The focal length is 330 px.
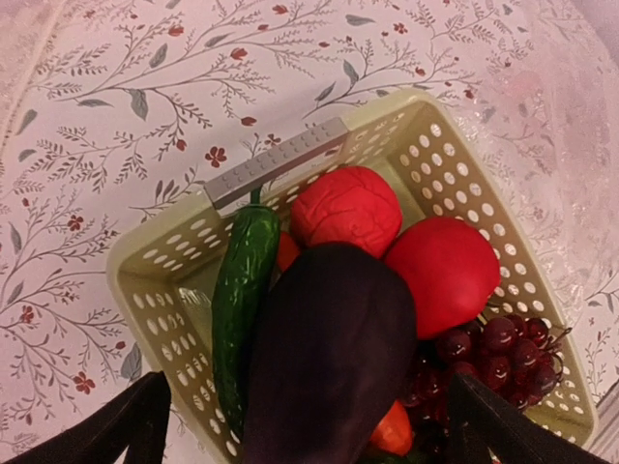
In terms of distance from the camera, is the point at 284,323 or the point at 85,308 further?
the point at 85,308

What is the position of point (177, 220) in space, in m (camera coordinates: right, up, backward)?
(-0.061, 0.003, -0.149)

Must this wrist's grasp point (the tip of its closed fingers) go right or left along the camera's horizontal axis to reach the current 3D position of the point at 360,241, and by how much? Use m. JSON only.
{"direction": "right", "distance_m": 0.029}

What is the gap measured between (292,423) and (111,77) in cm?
31.0

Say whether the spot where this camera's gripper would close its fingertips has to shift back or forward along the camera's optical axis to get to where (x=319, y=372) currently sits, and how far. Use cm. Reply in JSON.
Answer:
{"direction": "forward", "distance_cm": 2.8}

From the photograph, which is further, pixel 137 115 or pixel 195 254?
pixel 137 115

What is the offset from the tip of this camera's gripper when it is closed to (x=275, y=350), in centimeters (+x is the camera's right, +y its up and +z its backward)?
(-1.3, 0.1, -3.7)

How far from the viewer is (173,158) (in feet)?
0.788

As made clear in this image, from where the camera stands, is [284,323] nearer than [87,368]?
Yes

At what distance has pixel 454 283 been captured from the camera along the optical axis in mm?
164

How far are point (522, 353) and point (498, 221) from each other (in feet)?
0.264

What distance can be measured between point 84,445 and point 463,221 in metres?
0.211

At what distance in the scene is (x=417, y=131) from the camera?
204 millimetres

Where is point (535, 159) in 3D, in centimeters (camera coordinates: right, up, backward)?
(24.0, 7.2, -28.4)

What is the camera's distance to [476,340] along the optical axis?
0.163 metres

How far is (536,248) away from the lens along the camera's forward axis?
10.29 inches

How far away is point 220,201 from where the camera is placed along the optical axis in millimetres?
156

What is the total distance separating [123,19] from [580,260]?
0.550 m

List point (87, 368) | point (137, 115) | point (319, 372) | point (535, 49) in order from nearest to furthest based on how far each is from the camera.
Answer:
point (319, 372) → point (87, 368) → point (137, 115) → point (535, 49)

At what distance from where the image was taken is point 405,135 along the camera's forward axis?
216mm

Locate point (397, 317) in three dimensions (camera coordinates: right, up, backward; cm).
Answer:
(4.1, -4.1, -14.2)

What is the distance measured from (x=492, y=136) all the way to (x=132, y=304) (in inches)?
12.85

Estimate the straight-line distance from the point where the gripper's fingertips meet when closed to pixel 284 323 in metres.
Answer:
0.043

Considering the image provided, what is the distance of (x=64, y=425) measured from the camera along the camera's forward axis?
0.183 m

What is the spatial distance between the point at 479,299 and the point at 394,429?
9.4cm

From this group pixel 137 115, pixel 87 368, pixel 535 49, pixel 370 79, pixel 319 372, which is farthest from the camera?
pixel 535 49

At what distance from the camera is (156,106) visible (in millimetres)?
248
